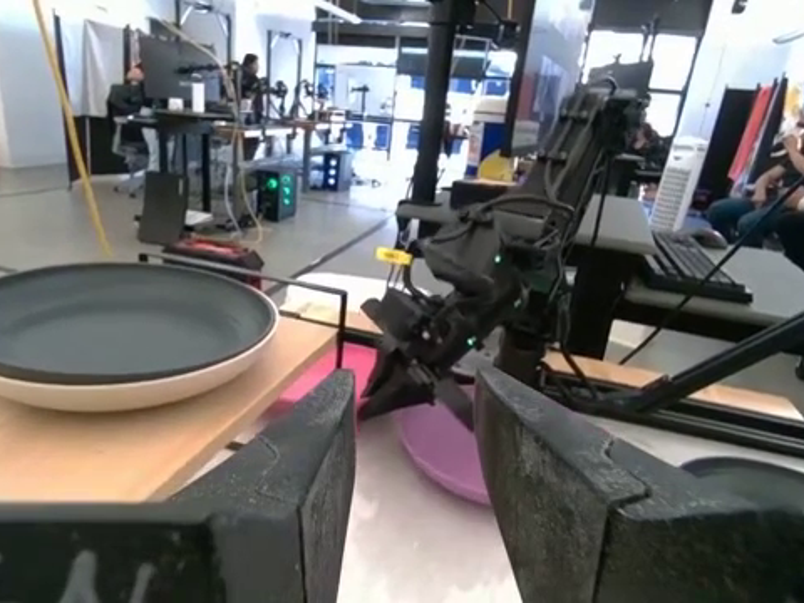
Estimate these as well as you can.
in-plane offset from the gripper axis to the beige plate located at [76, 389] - 16.0 centimeters left, 8.0 centimeters down
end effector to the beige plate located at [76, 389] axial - 15.1 centimeters
